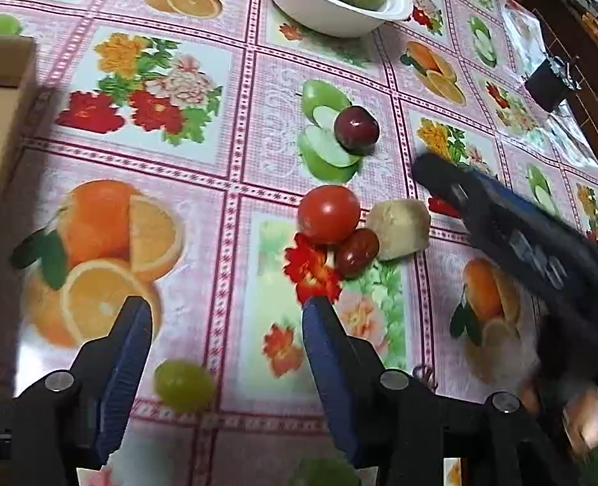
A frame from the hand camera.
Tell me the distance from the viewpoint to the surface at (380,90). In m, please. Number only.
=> 0.294
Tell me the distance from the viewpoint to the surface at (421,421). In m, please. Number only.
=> 0.071
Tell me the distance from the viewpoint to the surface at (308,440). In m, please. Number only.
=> 0.170
